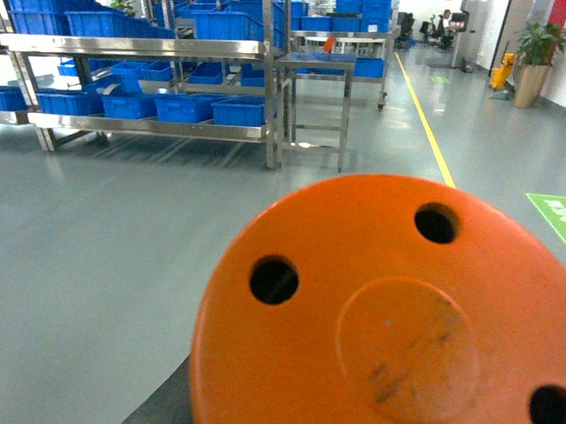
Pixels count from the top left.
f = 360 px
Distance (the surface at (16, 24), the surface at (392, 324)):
3.33 m
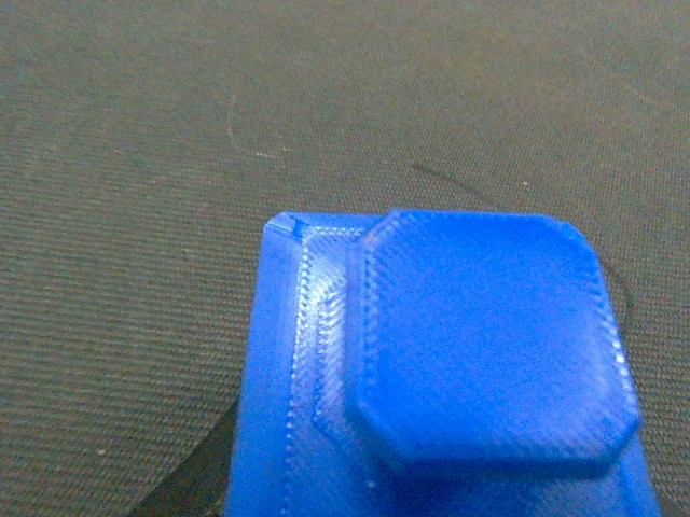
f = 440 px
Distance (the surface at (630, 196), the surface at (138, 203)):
0.20 m
